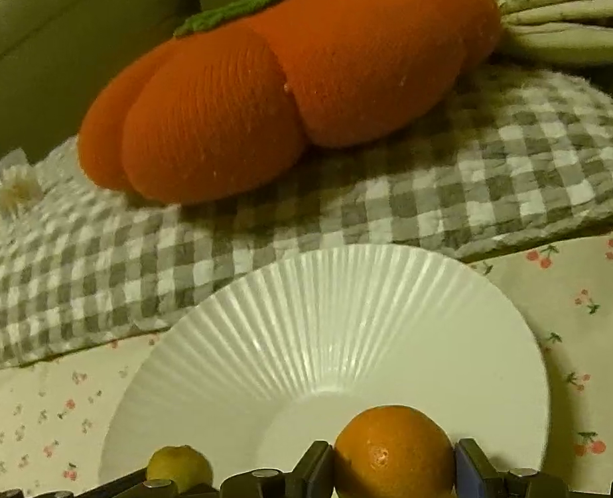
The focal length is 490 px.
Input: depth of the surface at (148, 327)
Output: It's about 339 mm away.
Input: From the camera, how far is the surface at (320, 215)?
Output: The depth is 317 mm.
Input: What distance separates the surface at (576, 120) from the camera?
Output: About 300 mm.
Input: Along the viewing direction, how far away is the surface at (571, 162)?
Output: 268 mm or so.
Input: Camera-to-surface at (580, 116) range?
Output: About 304 mm from the camera.
